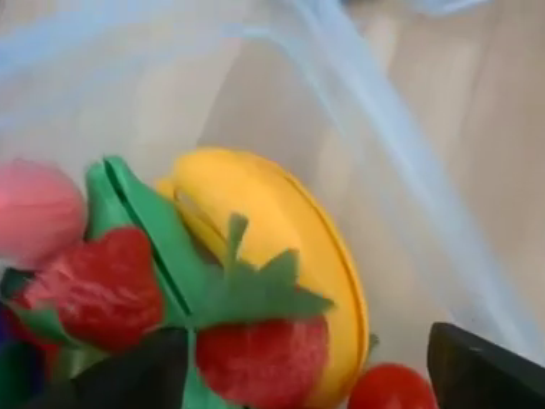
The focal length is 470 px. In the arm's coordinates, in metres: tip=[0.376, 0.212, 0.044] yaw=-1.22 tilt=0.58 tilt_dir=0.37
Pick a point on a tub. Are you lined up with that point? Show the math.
Tub: at (438, 172)
Spot straight below the gripper: (310, 346)
Offset right in the image ≈ 0.050 m
Offset up in the image ≈ 0.065 m
Image right, in the arm's axes = (cos(yaw), sin(yaw)) = (cos(-1.22), sin(-1.22)) = (0.344, -0.939)
Image up, in the arm's axes = (-sin(yaw), cos(yaw)) = (0.939, 0.344)
Move = offset right × image right + offset up × image up = 0.050 × (0.344, -0.939) + 0.065 × (0.939, 0.344) = (0.078, -0.025) m
New position = tip + move = (0.376, 0.212) + (0.078, -0.025) = (0.454, 0.187) m
Distance to move = √(0.078² + (-0.025)²) = 0.082 m
Lined up (within 0.02 m)? 0.082 ≥ 0.02, so no
